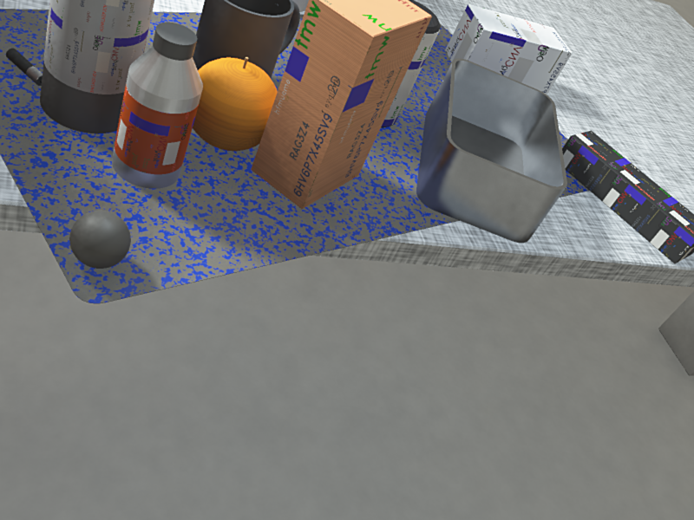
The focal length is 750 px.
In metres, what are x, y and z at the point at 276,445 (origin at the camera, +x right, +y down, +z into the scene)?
(-0.124, 0.326, 1.318)

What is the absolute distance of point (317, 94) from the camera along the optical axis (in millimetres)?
600

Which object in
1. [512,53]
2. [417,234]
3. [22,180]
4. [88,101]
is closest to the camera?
[22,180]

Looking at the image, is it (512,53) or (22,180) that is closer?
(22,180)

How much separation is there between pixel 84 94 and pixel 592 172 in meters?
0.558

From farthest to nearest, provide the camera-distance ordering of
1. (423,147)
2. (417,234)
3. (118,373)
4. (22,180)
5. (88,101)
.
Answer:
(118,373) > (423,147) > (417,234) > (88,101) > (22,180)

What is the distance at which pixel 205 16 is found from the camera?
2.318 feet

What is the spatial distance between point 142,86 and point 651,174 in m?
0.683

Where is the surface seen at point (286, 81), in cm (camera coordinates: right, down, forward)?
(-4.9, -14.5, 61.1)

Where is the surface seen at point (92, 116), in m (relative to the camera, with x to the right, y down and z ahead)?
(-0.210, -0.118, 0.621)

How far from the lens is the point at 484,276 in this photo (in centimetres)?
188.4

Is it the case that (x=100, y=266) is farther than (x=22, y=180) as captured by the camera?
No

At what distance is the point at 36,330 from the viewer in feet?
4.306

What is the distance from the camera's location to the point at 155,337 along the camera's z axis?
1.393 m

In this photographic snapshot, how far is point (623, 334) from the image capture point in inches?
75.55

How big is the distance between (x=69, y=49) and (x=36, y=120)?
0.074 metres

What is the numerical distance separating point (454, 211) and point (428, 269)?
3.617ft

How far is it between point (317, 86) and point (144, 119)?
136 mm

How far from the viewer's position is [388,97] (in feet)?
2.153

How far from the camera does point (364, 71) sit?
22.76 inches

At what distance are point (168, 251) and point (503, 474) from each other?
1073 millimetres

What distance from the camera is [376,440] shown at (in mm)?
1403
